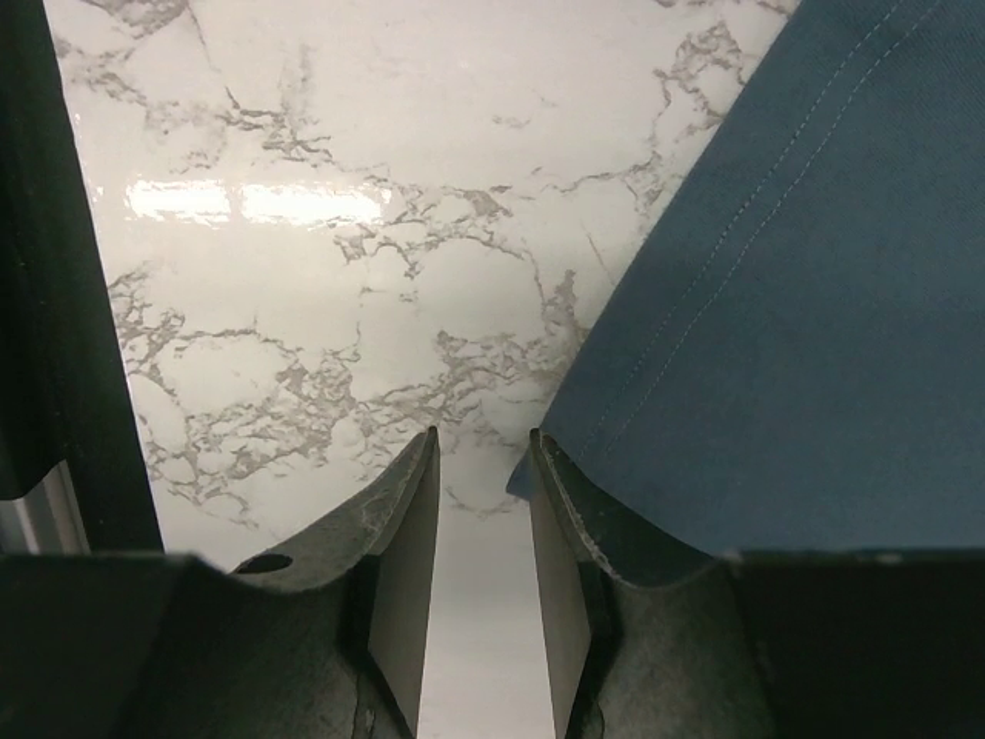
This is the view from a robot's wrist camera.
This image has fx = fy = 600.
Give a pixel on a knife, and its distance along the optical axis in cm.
I don't see the knife anywhere in the frame.
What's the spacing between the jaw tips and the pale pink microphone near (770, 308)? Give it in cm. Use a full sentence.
I don't see any pale pink microphone in this image.
